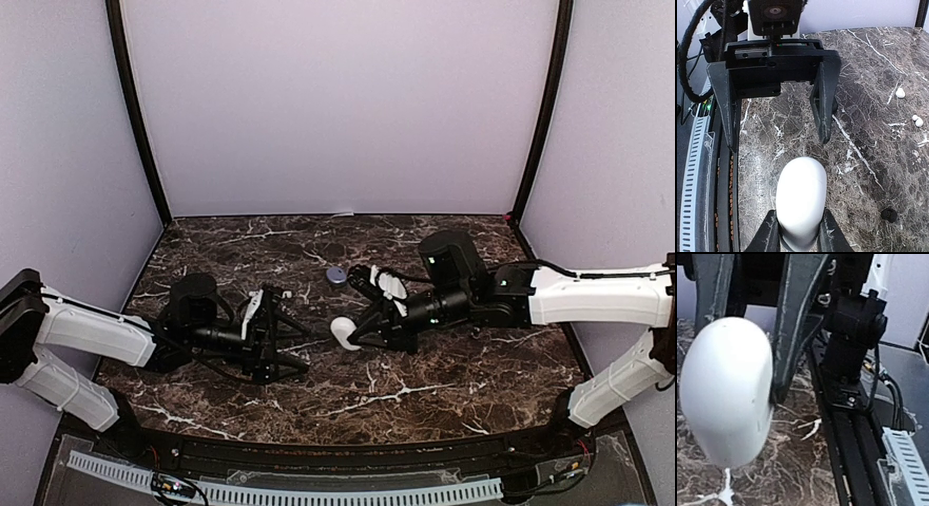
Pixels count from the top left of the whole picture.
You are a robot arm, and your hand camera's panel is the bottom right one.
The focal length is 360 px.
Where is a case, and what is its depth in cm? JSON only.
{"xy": [729, 389], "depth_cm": 9.9}
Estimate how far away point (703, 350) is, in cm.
10.2
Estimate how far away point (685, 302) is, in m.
0.710
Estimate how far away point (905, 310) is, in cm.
71.0
